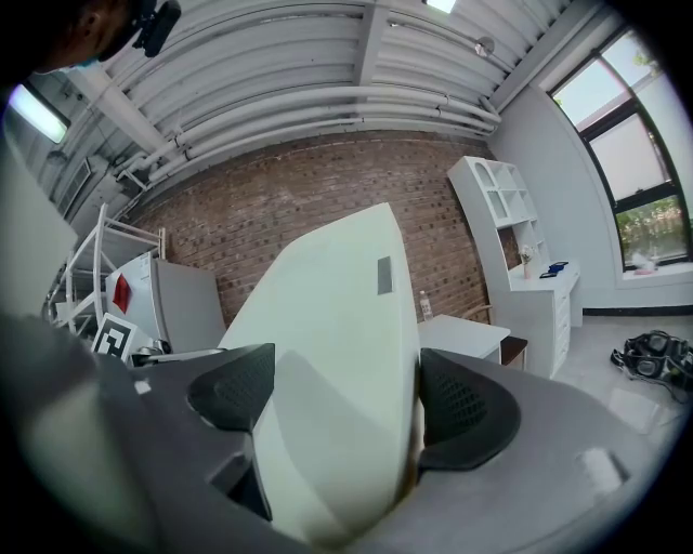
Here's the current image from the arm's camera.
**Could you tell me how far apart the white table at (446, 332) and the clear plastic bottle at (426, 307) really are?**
301 millimeters.

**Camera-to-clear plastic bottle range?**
1129 millimeters.

